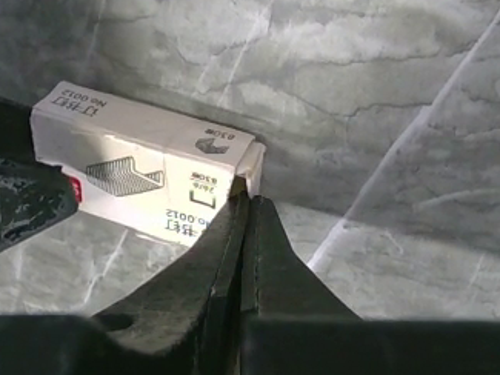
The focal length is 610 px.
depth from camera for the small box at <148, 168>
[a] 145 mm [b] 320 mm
a
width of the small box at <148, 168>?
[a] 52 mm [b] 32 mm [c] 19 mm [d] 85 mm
b
